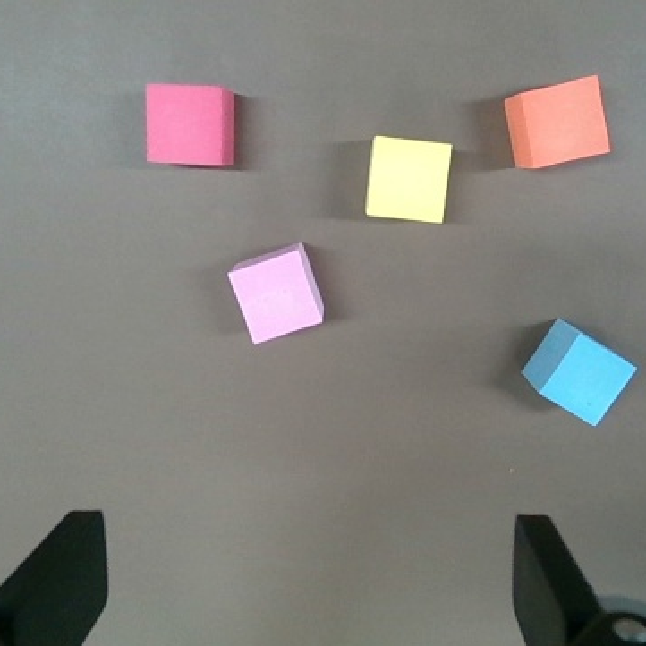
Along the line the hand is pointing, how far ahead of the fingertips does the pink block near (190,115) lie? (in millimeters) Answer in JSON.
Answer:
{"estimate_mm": 386}
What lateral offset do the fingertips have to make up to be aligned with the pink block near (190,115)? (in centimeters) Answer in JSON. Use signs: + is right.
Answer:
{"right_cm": -11.5}
